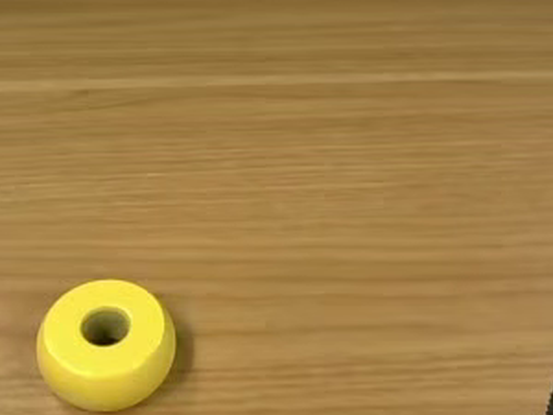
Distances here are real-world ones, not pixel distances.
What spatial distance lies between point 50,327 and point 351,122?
204mm

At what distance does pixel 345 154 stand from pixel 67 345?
7.05 inches

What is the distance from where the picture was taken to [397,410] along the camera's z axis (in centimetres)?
26.1

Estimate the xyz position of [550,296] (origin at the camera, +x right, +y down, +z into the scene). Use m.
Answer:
(0.110, 0.035, 0.307)

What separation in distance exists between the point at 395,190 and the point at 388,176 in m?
0.01

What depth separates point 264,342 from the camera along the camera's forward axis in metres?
0.28

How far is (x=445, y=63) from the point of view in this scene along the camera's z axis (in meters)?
0.44

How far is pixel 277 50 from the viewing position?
439 millimetres

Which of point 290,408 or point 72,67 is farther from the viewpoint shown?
point 72,67

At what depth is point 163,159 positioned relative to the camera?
1.158 feet

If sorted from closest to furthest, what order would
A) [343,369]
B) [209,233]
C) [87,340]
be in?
[87,340] < [343,369] < [209,233]

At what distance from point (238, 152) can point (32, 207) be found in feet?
0.34

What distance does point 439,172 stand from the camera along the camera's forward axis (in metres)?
0.36

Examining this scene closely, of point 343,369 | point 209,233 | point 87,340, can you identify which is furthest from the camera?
point 209,233

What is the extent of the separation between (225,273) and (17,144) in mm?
135

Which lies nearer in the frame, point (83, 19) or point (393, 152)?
point (393, 152)

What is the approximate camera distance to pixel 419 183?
1.162 feet

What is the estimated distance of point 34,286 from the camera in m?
0.29

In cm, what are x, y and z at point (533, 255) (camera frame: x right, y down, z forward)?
(10.9, 2.0, 32.3)

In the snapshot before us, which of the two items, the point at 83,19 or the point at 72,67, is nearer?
the point at 72,67

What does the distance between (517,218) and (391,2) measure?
21.6cm

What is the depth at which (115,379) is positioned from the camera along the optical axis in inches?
9.31

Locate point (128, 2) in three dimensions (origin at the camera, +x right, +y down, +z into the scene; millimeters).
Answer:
(-101, -140, 474)
